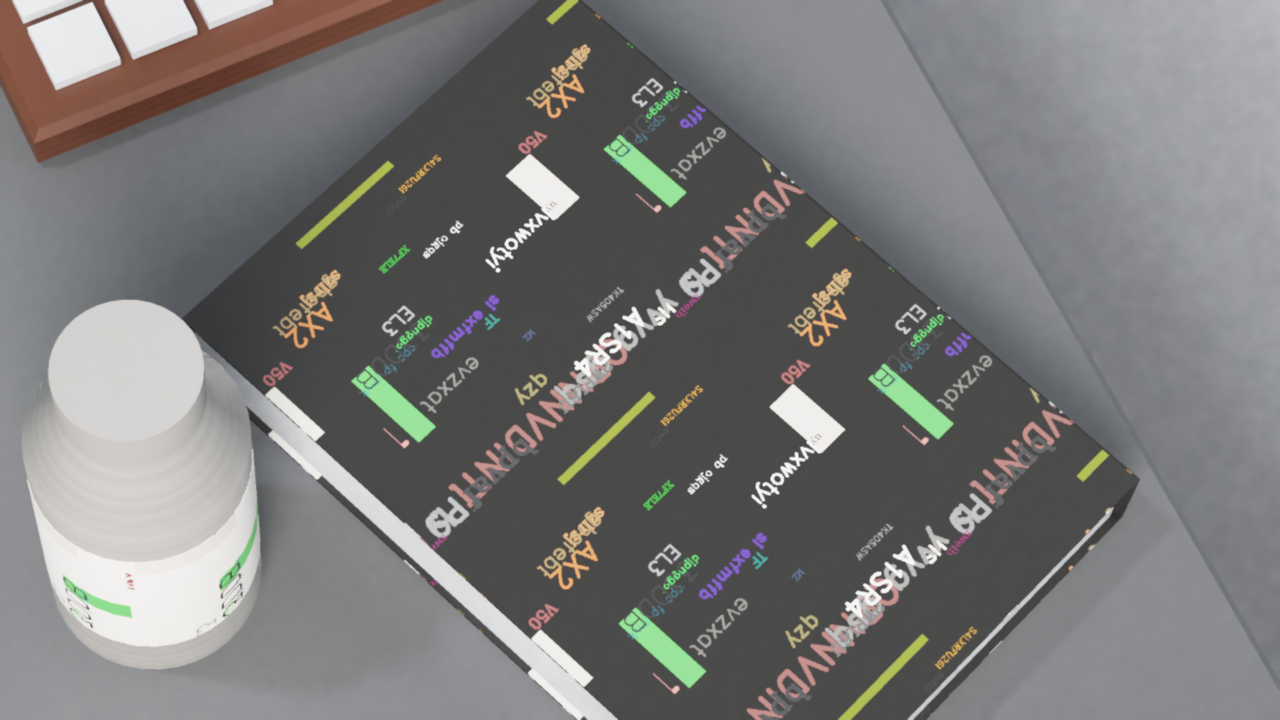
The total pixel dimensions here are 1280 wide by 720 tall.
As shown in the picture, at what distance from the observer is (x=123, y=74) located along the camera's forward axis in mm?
873

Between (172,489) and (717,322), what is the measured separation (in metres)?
0.15

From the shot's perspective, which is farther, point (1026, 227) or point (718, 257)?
point (1026, 227)

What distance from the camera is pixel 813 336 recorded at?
846 mm

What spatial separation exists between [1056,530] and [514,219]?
13.9cm

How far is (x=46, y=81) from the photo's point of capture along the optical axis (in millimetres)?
871

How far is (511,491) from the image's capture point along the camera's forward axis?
0.83 m

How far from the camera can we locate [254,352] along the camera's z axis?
83.7 centimetres

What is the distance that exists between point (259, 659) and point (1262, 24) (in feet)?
1.99

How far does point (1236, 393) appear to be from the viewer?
1.48m

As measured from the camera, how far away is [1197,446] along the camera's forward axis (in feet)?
5.06

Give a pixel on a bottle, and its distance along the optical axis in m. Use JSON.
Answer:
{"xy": [143, 488], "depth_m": 0.752}

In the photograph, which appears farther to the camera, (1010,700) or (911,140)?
(911,140)

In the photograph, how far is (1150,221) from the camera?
4.906ft

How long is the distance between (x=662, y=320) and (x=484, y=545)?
0.219ft

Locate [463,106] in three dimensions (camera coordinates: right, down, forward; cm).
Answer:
(-4.0, -5.7, 86.5)

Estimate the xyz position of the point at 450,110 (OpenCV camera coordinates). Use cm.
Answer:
(-4.3, -5.6, 86.4)
